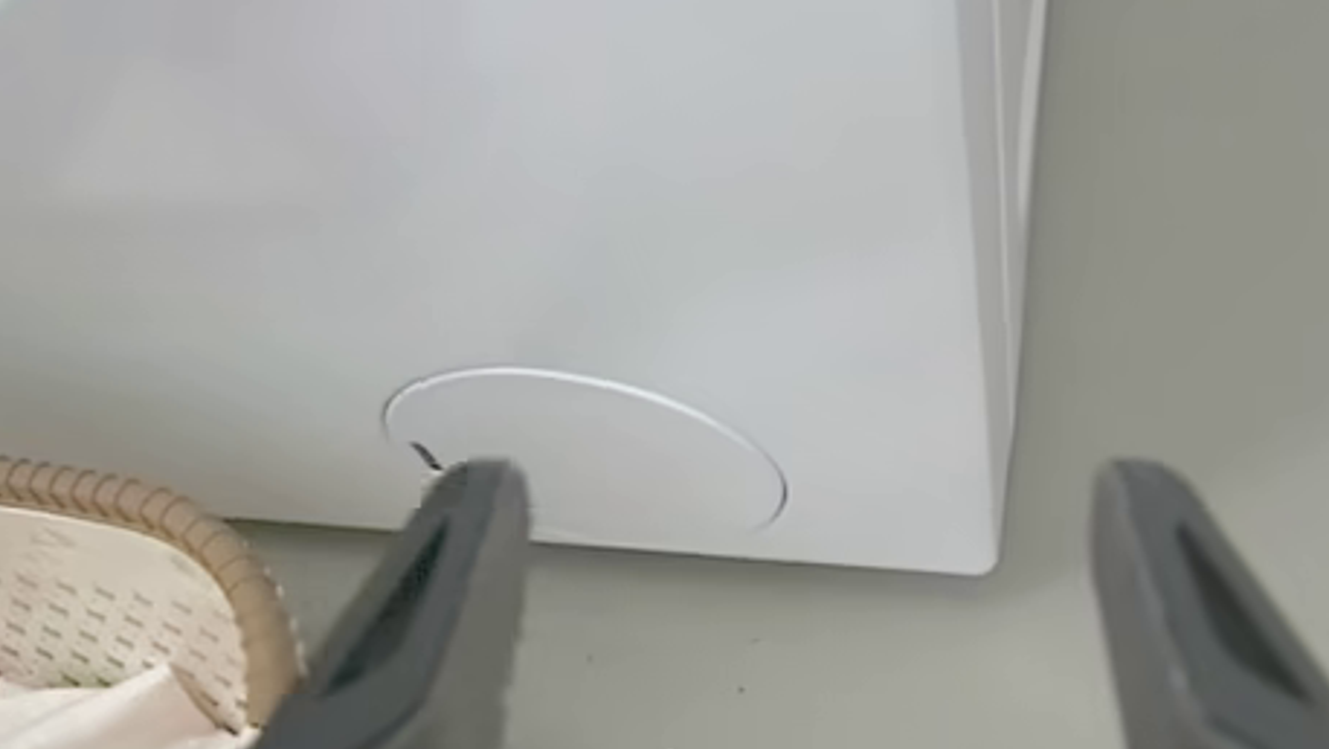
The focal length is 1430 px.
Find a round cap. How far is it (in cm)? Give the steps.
Location: (587, 445)
Opposite edges: (384, 432), (786, 490)
Apparent size = √((786 - 384)² + (490 - 432)²) = 406 px
Actual size ≈ 11.4 cm
Depth = focal length × actual size / apparent size = 1430 × 11.4 / 406 = 40.2 cm
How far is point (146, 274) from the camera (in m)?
0.35
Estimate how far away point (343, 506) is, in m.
0.46
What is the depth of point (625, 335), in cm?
34.0
